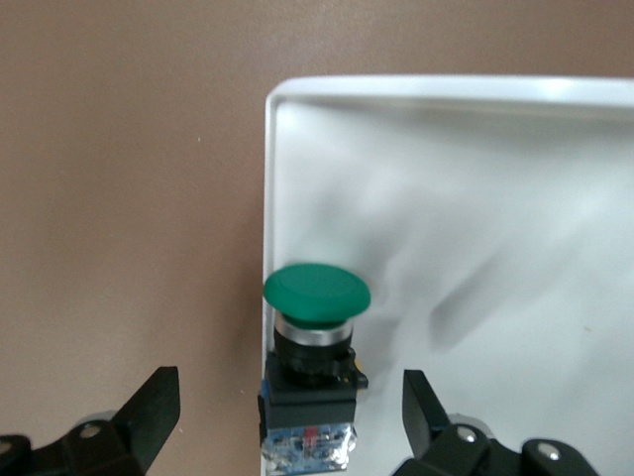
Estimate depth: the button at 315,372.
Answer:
About 14.9 cm.
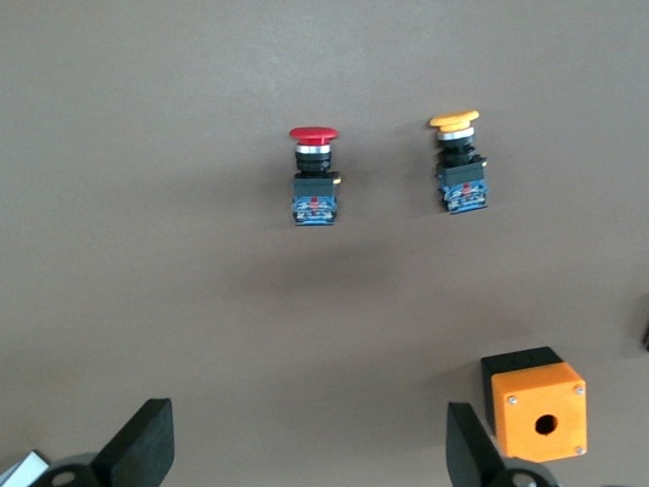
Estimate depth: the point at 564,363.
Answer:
About 42.4 cm.
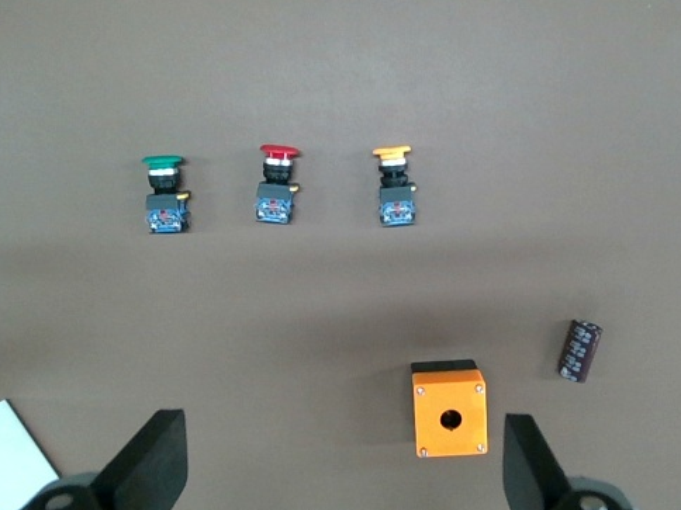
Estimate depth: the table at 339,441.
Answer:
About 62.8 cm.
